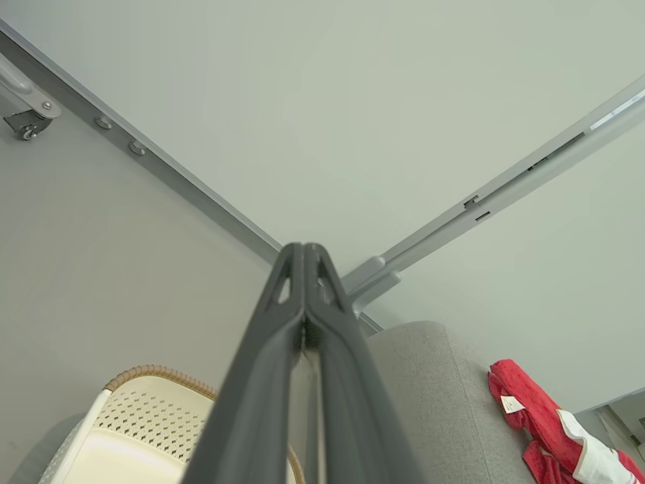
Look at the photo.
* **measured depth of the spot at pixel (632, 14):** 649 millimeters
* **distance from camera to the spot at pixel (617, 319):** 1087 millimeters
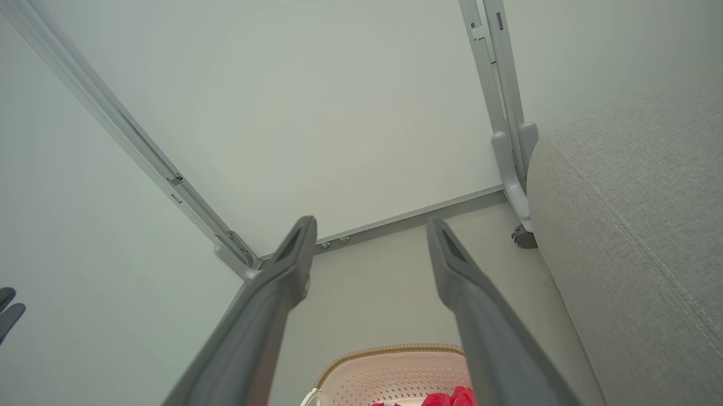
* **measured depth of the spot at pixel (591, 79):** 611 millimeters
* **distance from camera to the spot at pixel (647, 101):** 342 millimeters
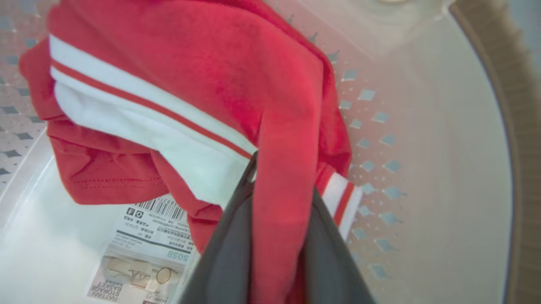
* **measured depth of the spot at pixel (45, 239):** 135 millimeters
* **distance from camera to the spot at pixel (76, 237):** 144 millimeters
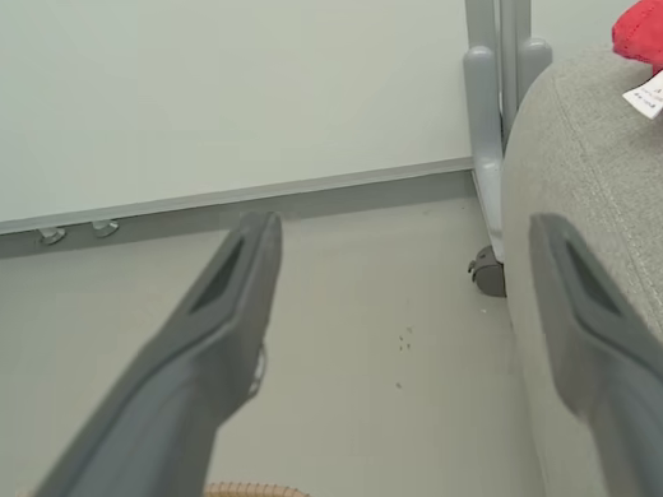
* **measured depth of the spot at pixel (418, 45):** 740 millimeters
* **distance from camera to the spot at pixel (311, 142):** 835 millimeters
